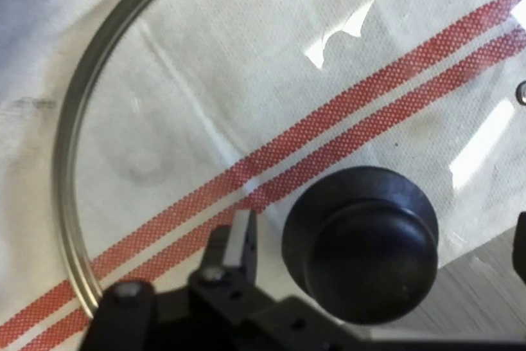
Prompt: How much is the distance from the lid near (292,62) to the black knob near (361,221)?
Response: It's about 72 mm.

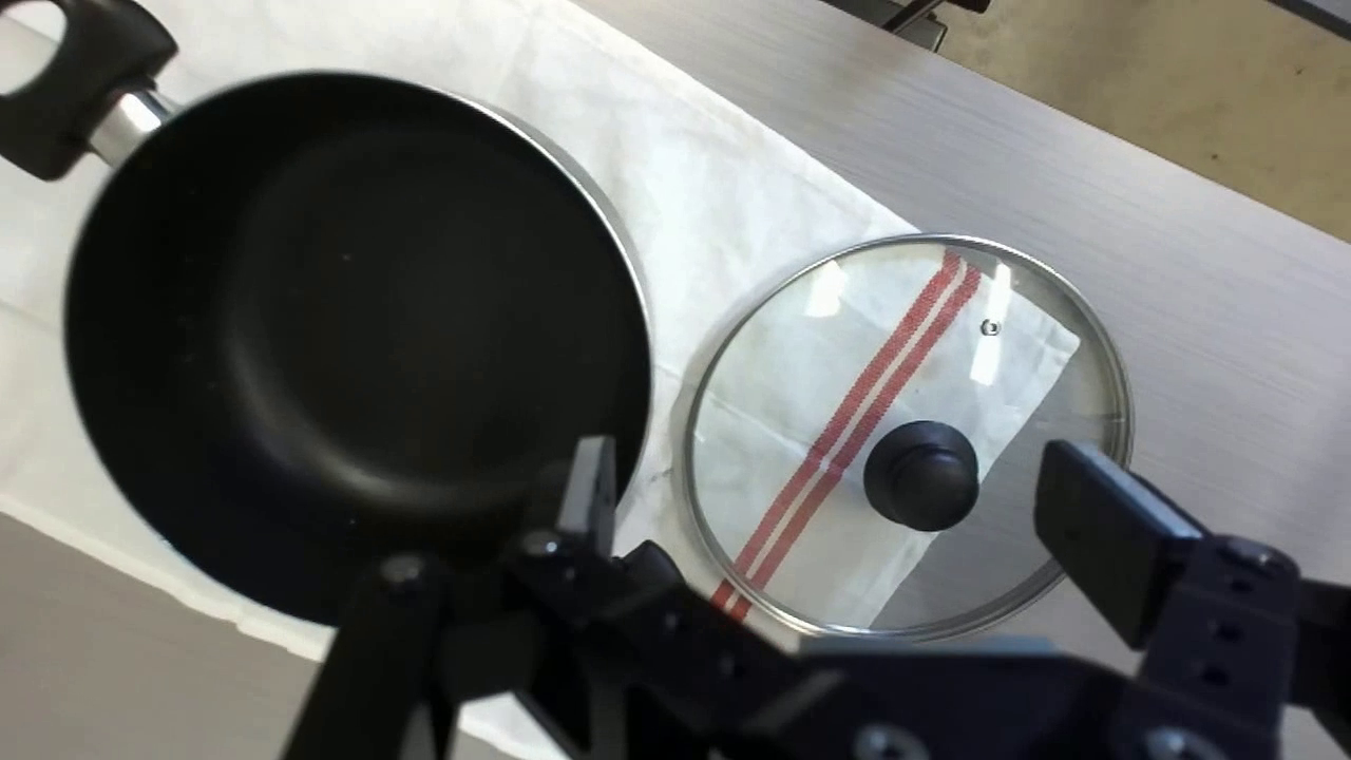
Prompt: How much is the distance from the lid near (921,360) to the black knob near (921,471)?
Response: It's about 68 mm.

